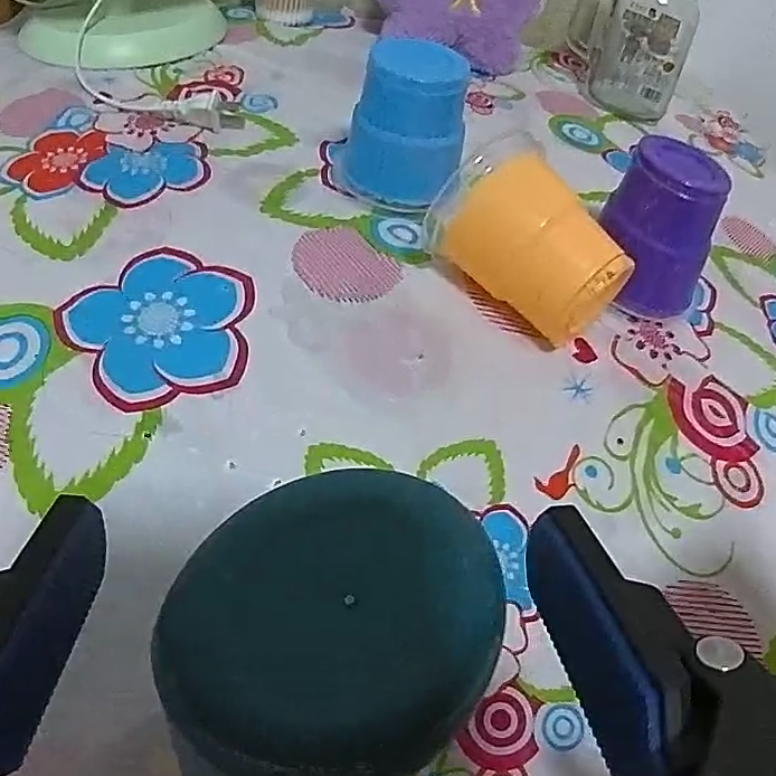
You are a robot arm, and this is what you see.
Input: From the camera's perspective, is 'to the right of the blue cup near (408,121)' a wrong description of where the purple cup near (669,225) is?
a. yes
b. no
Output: b. no
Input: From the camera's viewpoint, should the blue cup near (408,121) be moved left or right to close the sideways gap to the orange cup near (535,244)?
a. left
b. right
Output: b. right
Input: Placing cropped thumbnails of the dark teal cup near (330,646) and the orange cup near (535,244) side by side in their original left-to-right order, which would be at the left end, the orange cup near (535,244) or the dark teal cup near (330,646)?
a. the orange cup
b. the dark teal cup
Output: b. the dark teal cup
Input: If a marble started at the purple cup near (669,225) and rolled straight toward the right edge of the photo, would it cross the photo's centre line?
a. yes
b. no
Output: b. no
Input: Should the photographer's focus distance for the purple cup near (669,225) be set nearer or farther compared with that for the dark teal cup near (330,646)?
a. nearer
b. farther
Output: b. farther
